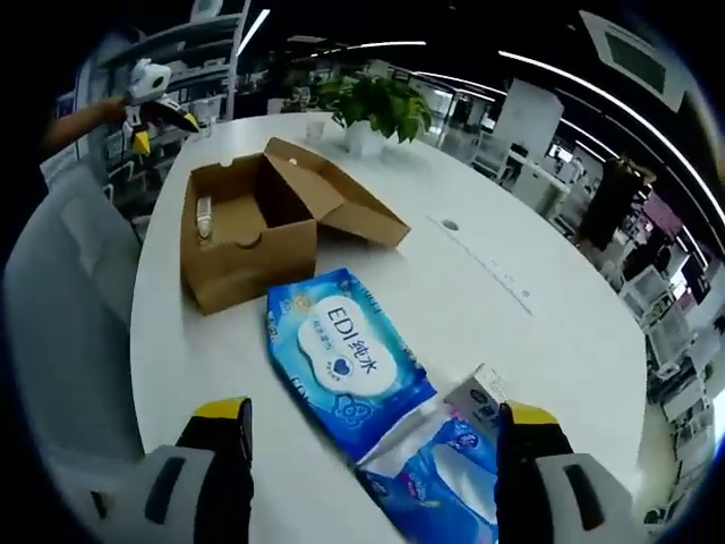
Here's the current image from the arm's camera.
The surface at (484, 438) — depth? Report lengths in centimeters. A rough figure will do. Digits only.

15

the camera and the big blue wipes pack near (346, 363) less than 9 cm apart? Yes or no?

no

What distance is the small white carton near (485, 391) from the camera at? Report lengths in centimeters. A rough figure will do. Digits only.

18

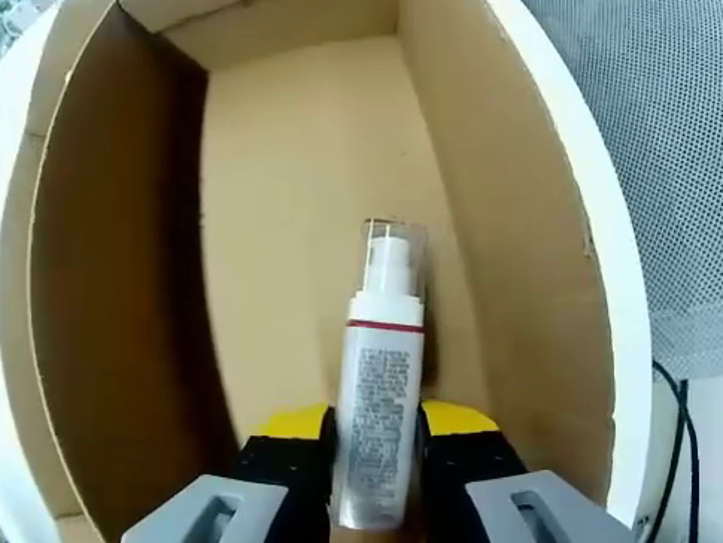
The white plastic pump bottle near (379, 403) — depth? Report lengths in centimeters. A rough figure will do. Digits only.

10

the camera and the surface at (413, 0) less than 24 cm apart? Yes or no?

yes

What distance is the surface at (476, 15) from the camera at? Report lengths in centimeters. A rough figure will do. Digits only.

7

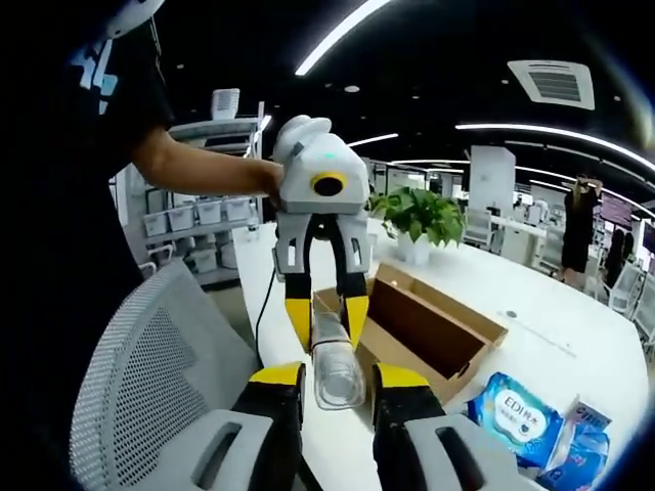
The potted plant near (418, 220) — depth? Report lengths in centimeters. A rough figure will do. Digits only.

71

the camera and the open shoe box near (431, 326) less than 50 cm apart? Yes or no?

yes

What distance is the surface at (257, 208) from the camera at? Report lengths in centimeters. A rough figure will do. Digits only.

209

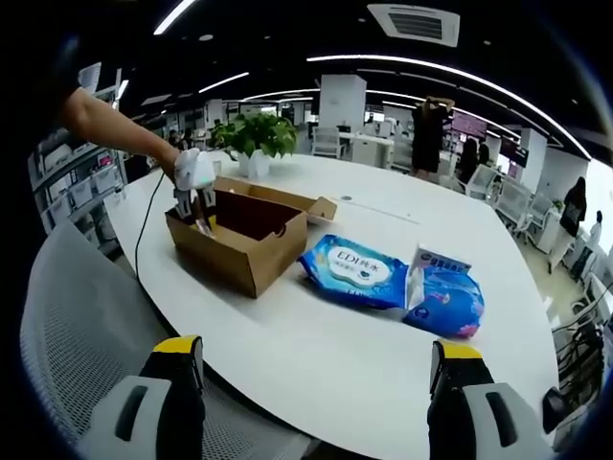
The open brown cardboard box near (239, 230) — depth? Report lengths in centimeters. A rough figure will do. Digits only.

47

the camera and the surface at (145, 251) less than 20 cm apart? Yes or no?

no

What distance is the surface at (244, 116) from the camera at? Report lengths in centimeters. A rough figure will do. Digits only.

65

